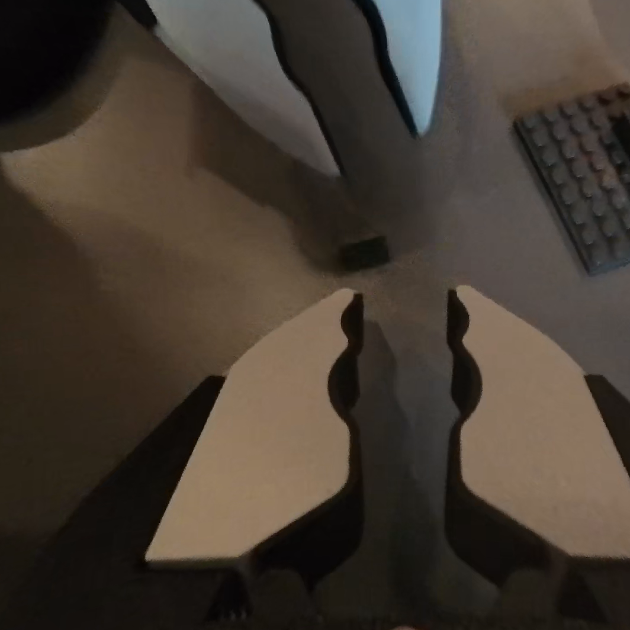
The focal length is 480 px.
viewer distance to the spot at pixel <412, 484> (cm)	14.5
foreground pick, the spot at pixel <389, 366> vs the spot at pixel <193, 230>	spot at pixel <389, 366>
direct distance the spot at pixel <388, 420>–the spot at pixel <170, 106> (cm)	14.0
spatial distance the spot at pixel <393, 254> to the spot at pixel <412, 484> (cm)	7.7
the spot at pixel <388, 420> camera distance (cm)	15.1
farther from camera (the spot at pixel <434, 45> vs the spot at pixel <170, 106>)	spot at pixel <170, 106>
